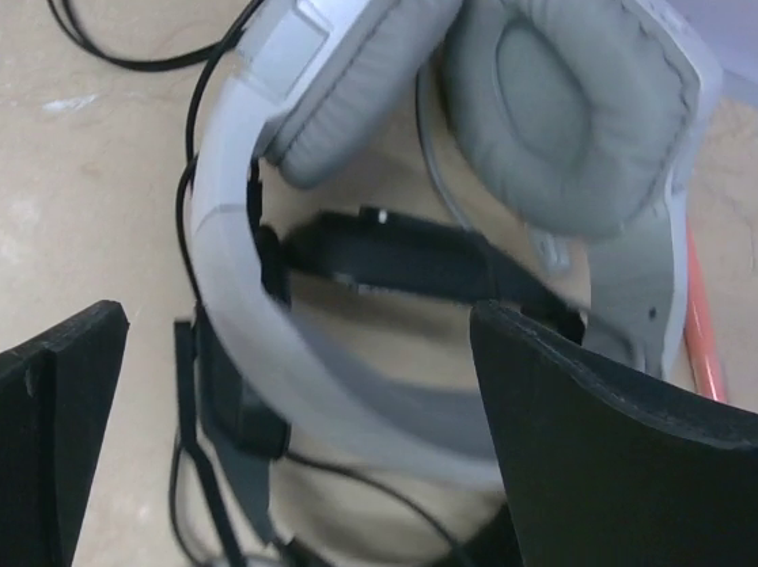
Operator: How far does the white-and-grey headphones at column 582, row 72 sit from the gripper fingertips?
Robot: 137 mm
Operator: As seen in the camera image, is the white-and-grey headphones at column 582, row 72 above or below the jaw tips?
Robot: above
